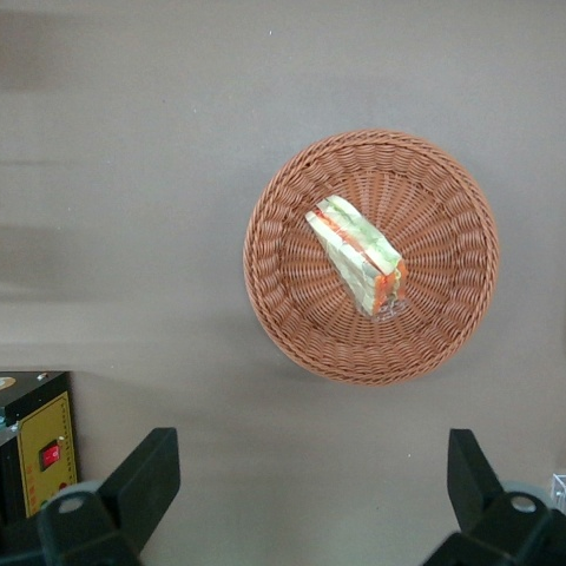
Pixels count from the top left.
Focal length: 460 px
(1) Can you tell me the distance from the gripper's fingers to the sandwich at x=357, y=254, in centimetres? Say it as you would aloud.
Solution: thirty-two centimetres
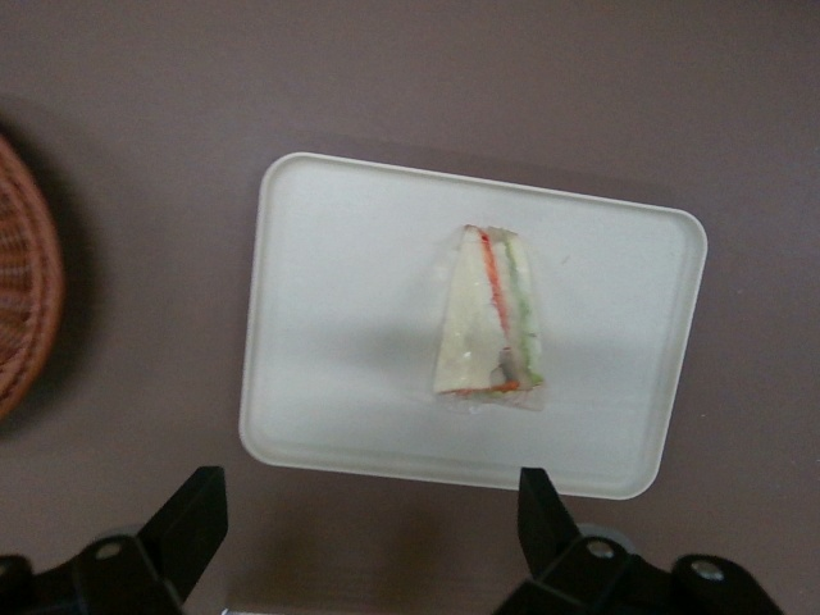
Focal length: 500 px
(2) Can you tell me the distance from the gripper's fingers to the basket at x=23, y=288, in centimetres? Say it as you would aloud.
Solution: thirty-eight centimetres
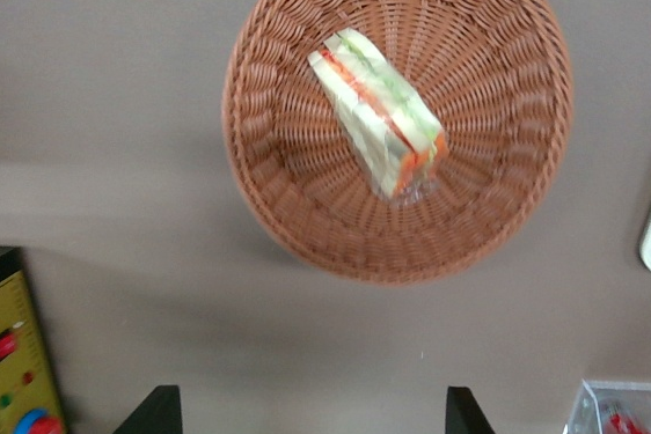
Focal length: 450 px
(3) Can you tell me the distance from the gripper's fingers to the sandwich at x=377, y=127, in centimetres? Say it as you would aloud.
Solution: twenty-one centimetres
